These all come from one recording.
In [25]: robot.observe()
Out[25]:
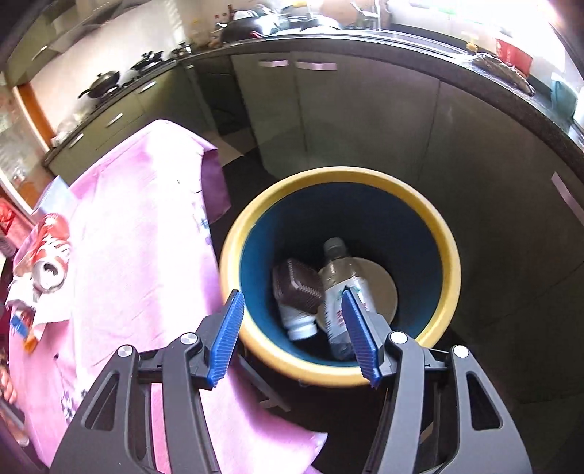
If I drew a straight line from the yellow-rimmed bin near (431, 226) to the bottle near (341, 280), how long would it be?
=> About 13.4 cm.
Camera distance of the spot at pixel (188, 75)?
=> About 116.2 cm.
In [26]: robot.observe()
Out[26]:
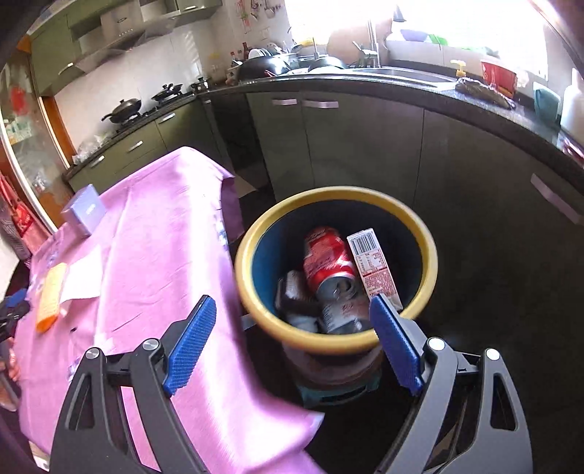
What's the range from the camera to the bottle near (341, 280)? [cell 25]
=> About 28.6 cm.
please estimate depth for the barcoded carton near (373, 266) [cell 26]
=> About 26.3 cm.
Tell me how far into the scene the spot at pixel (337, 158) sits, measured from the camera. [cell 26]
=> About 63.4 cm.
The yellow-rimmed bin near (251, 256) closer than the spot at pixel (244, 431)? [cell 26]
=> No.
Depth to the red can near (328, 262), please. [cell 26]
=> About 28.9 cm.
